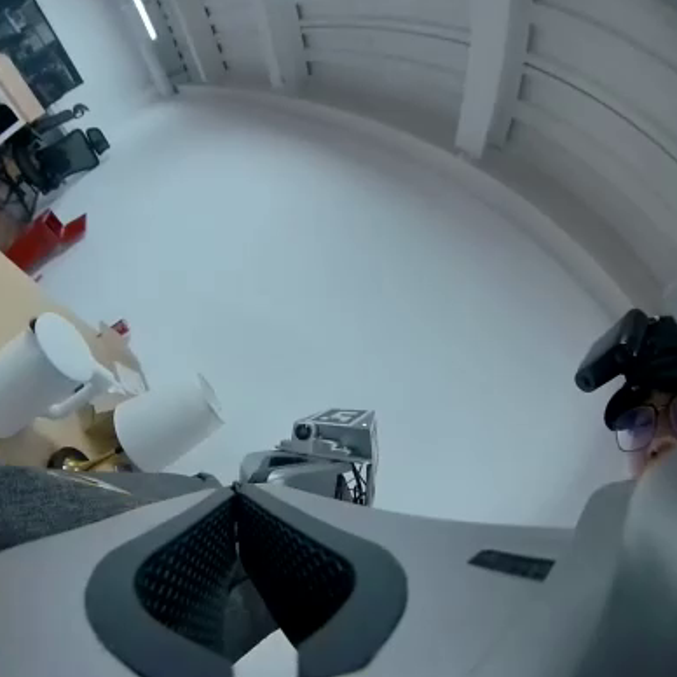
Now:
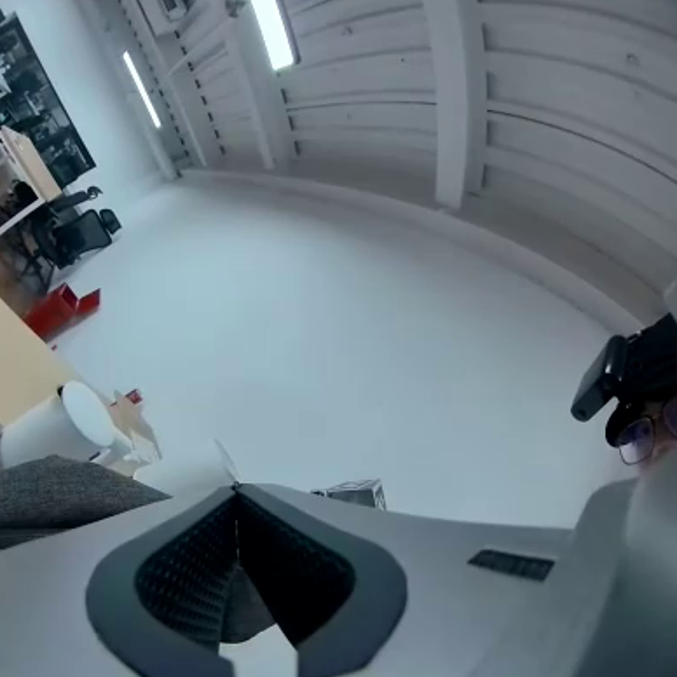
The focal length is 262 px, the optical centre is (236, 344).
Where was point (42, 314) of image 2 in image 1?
[26, 244]
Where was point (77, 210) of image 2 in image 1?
[62, 130]
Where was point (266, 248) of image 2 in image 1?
[266, 173]
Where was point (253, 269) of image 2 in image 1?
[251, 195]
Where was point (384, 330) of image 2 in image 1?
[384, 273]
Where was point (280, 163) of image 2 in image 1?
[289, 83]
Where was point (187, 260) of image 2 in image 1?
[180, 183]
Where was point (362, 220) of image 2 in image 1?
[373, 154]
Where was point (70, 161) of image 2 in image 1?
[55, 78]
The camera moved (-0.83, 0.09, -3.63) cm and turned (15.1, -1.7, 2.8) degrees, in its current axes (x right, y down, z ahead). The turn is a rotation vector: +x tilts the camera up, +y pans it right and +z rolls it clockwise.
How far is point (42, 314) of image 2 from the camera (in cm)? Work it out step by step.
Same point in image 1: (26, 244)
Lens distortion: too large to triangulate
Depth by eye ≈ 164.8 cm
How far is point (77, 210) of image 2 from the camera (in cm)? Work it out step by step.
Same point in image 1: (62, 130)
Lens distortion: too large to triangulate
Depth by eye ≈ 285.5 cm
